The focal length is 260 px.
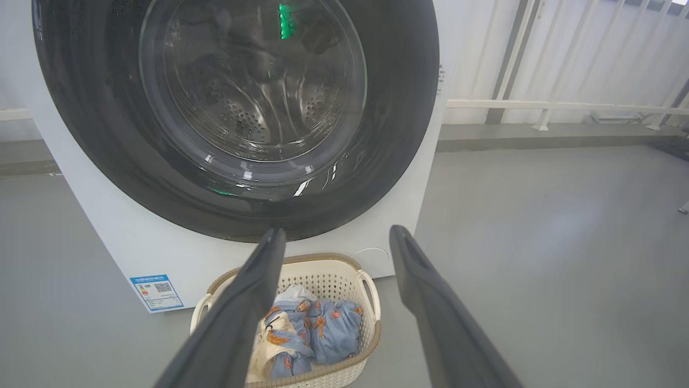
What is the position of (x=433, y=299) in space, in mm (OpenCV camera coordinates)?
(24, 30, 72)

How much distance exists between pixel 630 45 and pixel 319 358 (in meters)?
1.933

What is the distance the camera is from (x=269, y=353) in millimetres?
404

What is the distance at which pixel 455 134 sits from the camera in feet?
4.596

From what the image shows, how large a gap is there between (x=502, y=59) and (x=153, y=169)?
1480mm

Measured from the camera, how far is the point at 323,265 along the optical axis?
0.538 metres

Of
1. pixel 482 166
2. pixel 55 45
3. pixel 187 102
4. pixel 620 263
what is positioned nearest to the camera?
pixel 55 45

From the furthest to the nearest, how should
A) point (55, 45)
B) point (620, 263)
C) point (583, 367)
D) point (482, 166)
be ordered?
point (482, 166) → point (620, 263) → point (583, 367) → point (55, 45)

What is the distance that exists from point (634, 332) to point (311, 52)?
0.863 meters

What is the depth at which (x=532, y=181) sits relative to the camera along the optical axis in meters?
1.121

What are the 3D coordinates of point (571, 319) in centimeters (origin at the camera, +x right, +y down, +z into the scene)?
(50.5, 28.8, 57.1)

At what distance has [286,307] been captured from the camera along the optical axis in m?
0.454

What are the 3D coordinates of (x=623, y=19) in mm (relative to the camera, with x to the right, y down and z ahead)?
(1307, -796, 1148)

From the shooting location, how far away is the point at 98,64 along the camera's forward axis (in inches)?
11.48

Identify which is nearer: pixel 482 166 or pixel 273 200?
pixel 273 200

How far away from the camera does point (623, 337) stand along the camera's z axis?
0.532 metres

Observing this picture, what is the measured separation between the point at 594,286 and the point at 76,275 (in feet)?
4.215

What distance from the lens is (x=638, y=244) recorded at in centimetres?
78.1

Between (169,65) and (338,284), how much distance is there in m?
0.466

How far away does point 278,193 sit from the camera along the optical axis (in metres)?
0.426

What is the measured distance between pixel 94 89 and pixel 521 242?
995mm

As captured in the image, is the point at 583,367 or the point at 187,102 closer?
the point at 187,102

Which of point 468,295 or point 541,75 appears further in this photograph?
point 541,75
